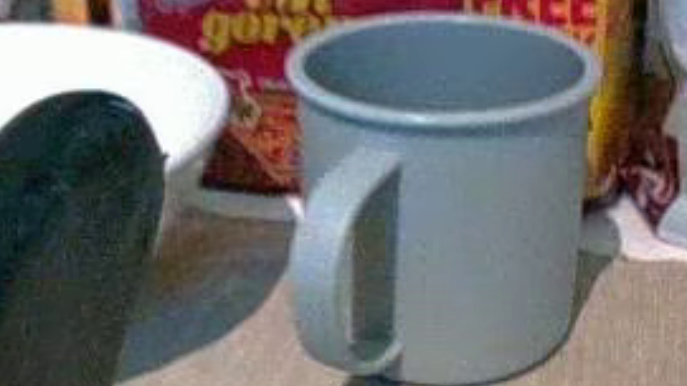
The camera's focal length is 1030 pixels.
Q: Give the depth of the cup at [442, 120] relative to the camera.
Options: 23.6 centimeters | 35.5 centimeters
A: 23.6 centimeters
Q: Looking at this picture, how long is the cup at [442, 120]?
Options: 21.9 centimeters | 10.6 centimeters
A: 10.6 centimeters
